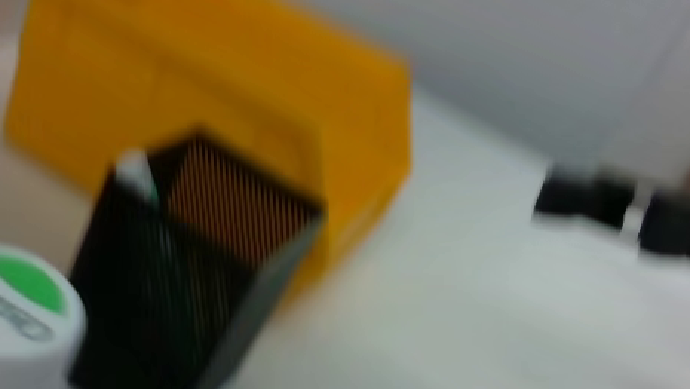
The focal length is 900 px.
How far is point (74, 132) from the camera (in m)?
0.50
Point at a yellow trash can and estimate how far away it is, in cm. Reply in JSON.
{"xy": [150, 42], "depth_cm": 45.0}
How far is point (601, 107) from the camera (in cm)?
90.1
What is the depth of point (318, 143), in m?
0.43
